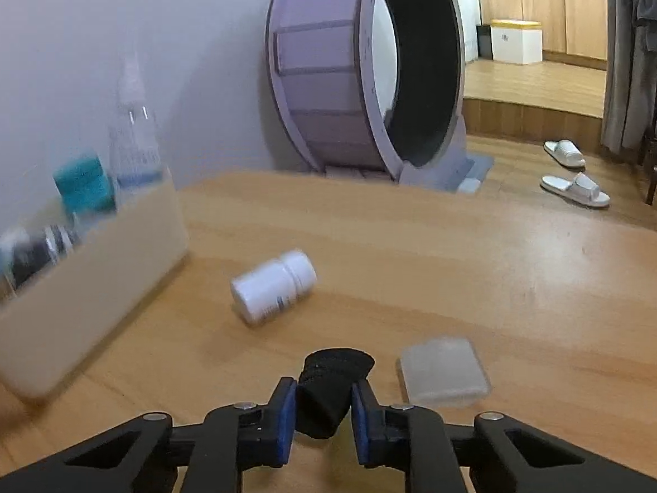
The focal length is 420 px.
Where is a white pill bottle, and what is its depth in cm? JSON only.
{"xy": [275, 286], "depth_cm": 23.8}
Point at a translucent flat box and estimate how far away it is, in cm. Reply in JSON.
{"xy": [445, 373], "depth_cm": 18.6}
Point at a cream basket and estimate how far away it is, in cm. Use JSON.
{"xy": [91, 308], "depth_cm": 23.3}
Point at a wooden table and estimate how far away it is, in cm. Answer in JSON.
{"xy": [565, 308], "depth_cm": 21.0}
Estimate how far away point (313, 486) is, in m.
0.160
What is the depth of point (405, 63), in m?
1.463
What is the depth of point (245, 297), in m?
0.230
